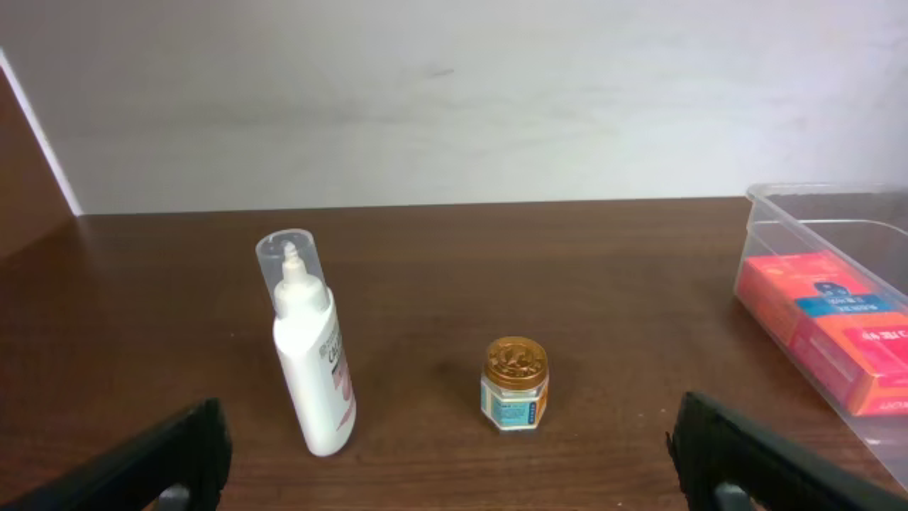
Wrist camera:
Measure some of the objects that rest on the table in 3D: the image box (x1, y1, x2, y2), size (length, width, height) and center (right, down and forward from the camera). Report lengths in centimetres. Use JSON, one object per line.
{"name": "small glass jar", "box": [481, 336, 549, 430], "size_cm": [3.9, 3.0, 5.3], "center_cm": [3.9, 8.7, 29.7]}

